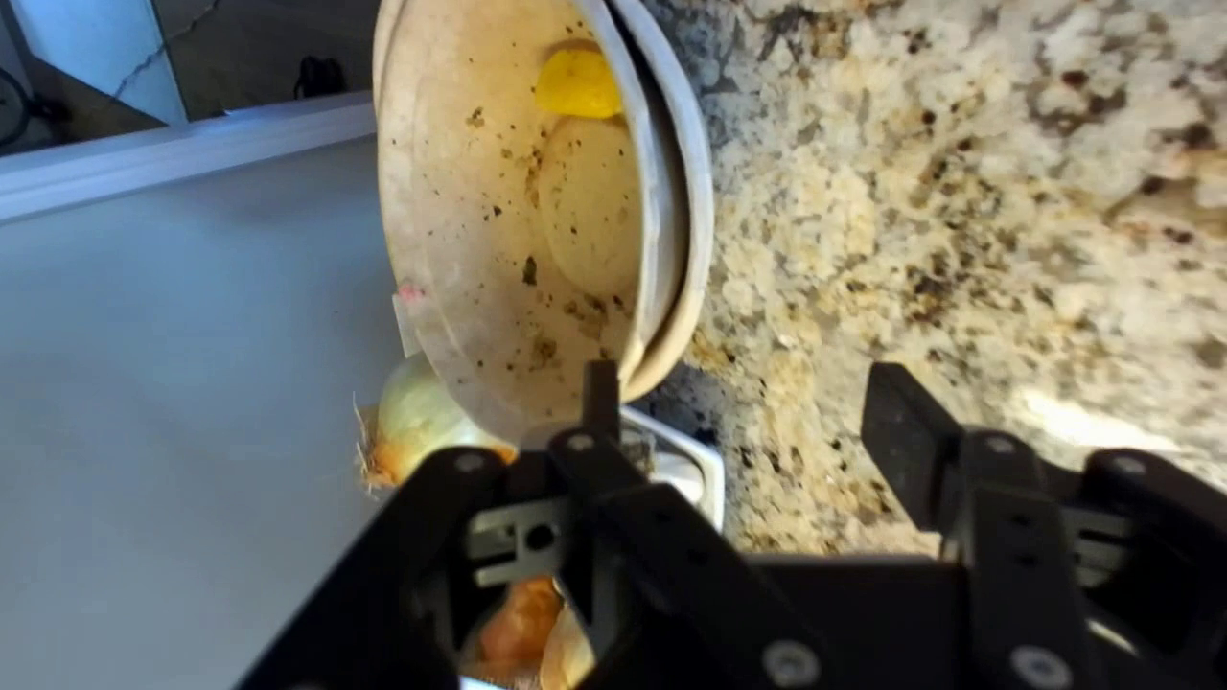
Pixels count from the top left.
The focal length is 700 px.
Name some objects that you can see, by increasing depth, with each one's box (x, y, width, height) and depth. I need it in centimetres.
- white bowl: [610, 0, 104, 400], 21.7 cm
- yellow lemon piece: [536, 49, 86, 70], 29.0 cm
- white bowl: [375, 0, 313, 442], 36.6 cm
- onion: [358, 353, 156, 134], 40.7 cm

